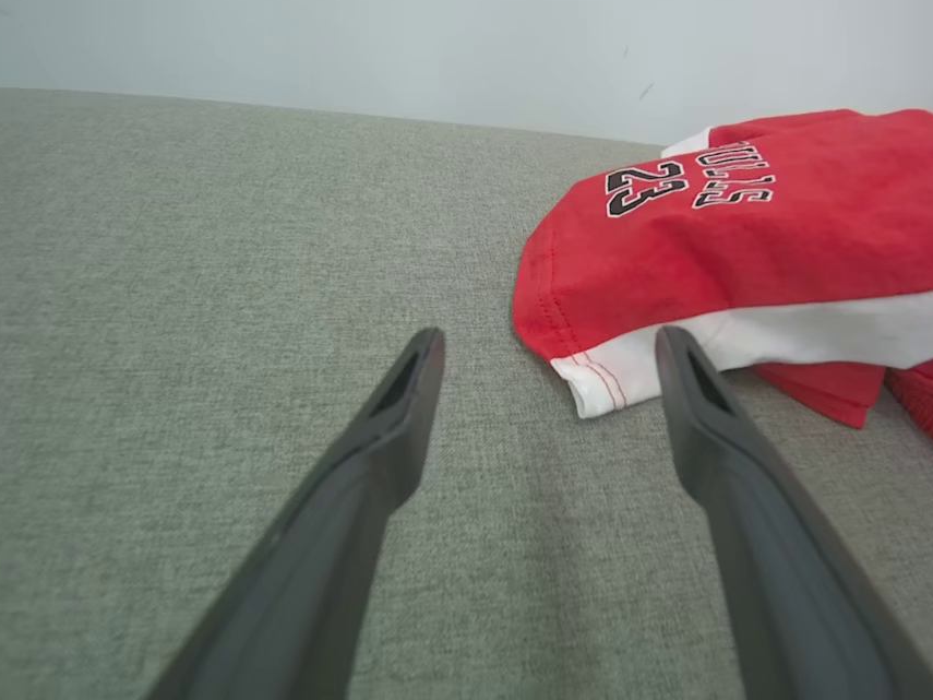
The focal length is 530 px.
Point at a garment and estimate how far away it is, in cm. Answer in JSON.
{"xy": [832, 237], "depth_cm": 16.2}
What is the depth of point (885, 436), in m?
0.20
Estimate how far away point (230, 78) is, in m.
0.47
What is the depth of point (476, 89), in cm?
51.8
